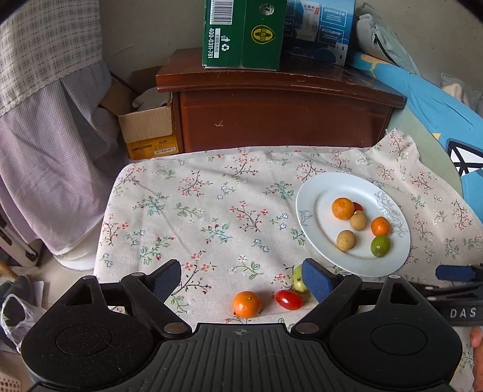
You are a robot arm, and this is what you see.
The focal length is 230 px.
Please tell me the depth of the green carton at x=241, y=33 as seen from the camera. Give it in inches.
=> 9.7 in
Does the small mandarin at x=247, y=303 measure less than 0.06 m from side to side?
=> yes
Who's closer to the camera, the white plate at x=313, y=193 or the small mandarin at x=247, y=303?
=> the small mandarin
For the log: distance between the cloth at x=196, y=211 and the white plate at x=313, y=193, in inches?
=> 7.2 in
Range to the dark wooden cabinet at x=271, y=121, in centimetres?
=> 37.5 cm
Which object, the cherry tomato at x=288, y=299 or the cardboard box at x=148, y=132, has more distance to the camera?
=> the cardboard box
